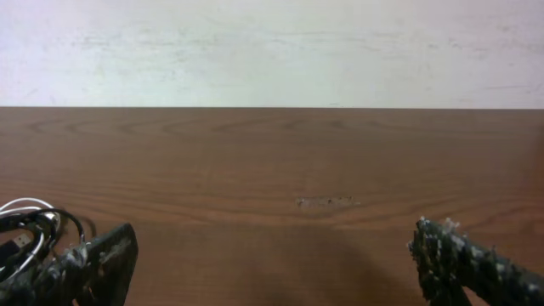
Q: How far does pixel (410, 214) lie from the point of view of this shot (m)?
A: 0.324 m
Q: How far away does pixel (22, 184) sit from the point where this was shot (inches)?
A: 15.8 in
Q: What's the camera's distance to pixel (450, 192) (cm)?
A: 35.4 cm
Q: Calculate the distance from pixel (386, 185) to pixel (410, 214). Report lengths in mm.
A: 54 mm
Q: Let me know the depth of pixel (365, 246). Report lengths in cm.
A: 28.8 cm
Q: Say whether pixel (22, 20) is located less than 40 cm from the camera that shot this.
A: no
